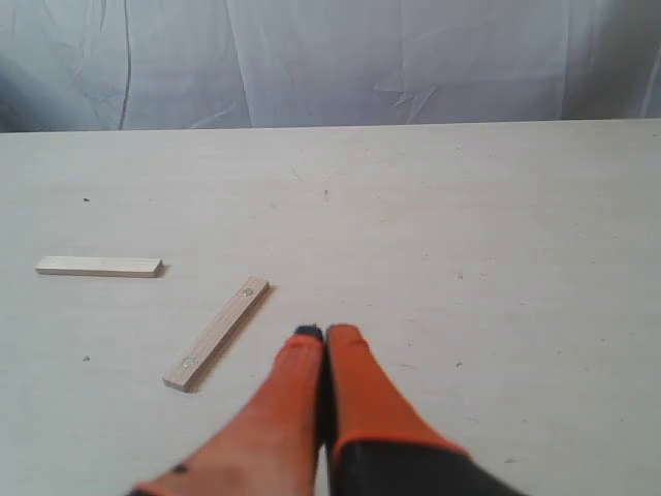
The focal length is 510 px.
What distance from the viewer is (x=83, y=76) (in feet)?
2.666

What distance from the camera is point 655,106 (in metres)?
0.698

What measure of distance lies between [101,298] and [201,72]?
45.9 cm

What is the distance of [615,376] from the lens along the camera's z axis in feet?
1.038

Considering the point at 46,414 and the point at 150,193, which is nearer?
the point at 46,414

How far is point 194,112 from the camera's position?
81.8 centimetres

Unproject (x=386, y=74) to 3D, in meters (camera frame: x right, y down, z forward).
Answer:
(0.082, -0.216, 0.729)

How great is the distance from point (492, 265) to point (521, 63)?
39.5cm

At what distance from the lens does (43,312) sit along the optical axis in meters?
0.413

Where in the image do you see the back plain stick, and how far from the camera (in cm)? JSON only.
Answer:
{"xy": [99, 267], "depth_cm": 44.7}

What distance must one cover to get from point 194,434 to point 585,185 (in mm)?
421

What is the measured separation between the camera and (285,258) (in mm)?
446

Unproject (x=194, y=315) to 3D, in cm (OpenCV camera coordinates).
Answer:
(-10.4, 7.0, 39.5)

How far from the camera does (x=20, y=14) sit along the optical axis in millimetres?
765

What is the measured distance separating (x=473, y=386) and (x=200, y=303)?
0.706 ft

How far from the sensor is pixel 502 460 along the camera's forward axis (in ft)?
0.910

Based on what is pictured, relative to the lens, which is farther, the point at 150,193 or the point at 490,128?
the point at 490,128

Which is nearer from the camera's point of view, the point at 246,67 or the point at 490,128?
the point at 490,128
